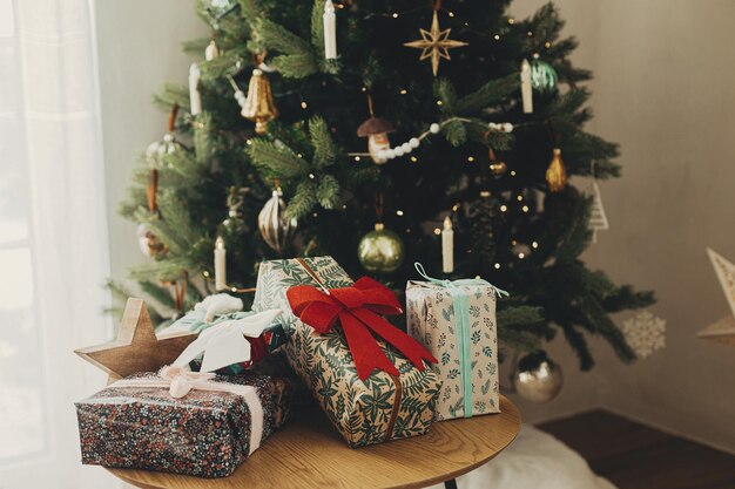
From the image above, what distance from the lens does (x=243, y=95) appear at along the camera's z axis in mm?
1717

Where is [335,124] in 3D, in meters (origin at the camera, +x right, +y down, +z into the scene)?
(-0.07, -0.28, 1.75)

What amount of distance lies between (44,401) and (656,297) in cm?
185

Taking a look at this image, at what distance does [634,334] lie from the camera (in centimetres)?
227

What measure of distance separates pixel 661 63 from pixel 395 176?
1.19m

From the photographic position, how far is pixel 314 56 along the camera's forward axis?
4.91 ft

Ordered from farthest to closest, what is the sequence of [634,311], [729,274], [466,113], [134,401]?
[634,311] > [729,274] > [466,113] > [134,401]

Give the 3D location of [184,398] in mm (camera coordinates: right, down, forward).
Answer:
(-227, 191, 938)

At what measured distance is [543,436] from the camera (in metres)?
2.14

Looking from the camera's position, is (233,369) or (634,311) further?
(634,311)

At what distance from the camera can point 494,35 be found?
1.59 meters

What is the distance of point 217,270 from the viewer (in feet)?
5.04

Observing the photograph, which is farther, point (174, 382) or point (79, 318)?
point (79, 318)

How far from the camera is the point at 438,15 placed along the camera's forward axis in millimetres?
1597

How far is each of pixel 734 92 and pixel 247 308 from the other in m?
1.55

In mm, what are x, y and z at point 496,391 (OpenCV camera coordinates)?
(188, 215, 1102)

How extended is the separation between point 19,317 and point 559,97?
1324 mm

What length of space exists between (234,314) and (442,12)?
2.72 feet

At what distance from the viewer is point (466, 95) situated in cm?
153

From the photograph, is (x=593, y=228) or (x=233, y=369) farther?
(x=593, y=228)

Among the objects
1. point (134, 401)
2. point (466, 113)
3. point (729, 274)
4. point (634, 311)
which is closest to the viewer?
point (134, 401)

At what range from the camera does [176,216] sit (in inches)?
66.0

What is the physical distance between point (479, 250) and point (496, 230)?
8 centimetres
